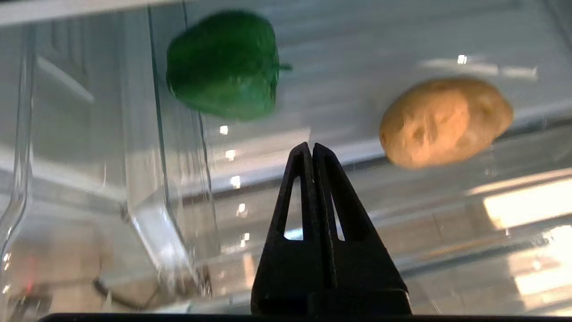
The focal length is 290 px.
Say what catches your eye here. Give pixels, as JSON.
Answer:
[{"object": "potato", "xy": [444, 120]}, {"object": "bell pepper", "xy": [223, 65]}]

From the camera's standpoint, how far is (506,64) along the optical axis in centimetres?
28.4
